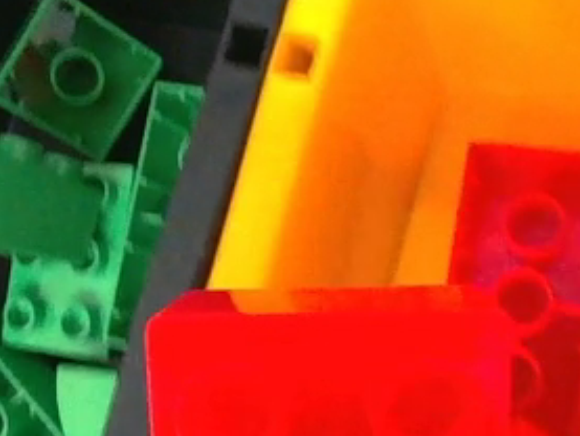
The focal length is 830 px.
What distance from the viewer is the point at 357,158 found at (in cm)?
15.3

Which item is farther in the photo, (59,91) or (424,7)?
(59,91)

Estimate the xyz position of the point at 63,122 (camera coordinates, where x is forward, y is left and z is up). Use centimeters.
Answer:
(21.8, 5.8, 2.4)

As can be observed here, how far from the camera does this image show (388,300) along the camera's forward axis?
0.235ft

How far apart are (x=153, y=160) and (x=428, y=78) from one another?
0.068 metres

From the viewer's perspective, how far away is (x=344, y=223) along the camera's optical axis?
15.5cm

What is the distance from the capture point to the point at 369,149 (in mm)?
158

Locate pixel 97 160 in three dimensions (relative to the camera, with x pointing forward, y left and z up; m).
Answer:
(0.220, 0.050, 0.014)

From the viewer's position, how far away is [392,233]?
0.613 ft

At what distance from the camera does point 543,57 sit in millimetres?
168

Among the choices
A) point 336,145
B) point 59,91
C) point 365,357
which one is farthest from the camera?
point 59,91

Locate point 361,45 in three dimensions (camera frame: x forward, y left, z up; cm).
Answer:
(14.1, -1.2, 2.8)

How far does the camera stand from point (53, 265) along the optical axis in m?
0.208

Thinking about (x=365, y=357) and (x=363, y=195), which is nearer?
(x=365, y=357)

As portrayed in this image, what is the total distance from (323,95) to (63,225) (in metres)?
0.085

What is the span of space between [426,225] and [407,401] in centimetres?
13.4

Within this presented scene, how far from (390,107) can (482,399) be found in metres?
0.106

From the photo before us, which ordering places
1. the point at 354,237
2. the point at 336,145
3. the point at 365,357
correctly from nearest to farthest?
the point at 365,357, the point at 336,145, the point at 354,237

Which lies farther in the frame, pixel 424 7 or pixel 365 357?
pixel 424 7

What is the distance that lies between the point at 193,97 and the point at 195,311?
140 millimetres

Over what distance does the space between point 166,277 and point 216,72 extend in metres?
0.034

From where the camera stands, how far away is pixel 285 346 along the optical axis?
0.065 m

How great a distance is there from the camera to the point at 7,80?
0.211 m
